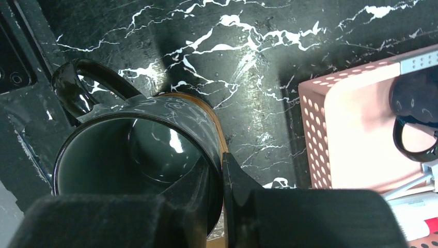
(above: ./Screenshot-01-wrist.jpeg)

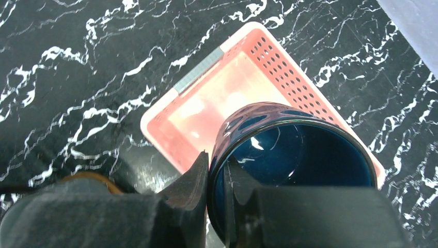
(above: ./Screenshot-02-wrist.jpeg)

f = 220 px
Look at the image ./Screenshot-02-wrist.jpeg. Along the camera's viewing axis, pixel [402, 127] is 41.9 cm out.
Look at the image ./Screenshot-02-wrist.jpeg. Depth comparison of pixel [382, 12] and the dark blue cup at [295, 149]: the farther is pixel [382, 12].
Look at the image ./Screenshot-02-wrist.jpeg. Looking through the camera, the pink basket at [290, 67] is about 31.1 cm away.
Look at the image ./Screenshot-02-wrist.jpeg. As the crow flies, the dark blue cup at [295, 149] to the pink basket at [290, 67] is 16.1 cm.
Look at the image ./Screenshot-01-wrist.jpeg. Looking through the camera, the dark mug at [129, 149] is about 17.3 cm away.
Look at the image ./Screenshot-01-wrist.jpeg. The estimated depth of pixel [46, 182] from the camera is 29.1 cm.
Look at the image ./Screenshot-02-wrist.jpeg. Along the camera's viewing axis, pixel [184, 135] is 36.1 cm out.
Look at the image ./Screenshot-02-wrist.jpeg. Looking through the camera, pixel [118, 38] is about 35.1 cm away.
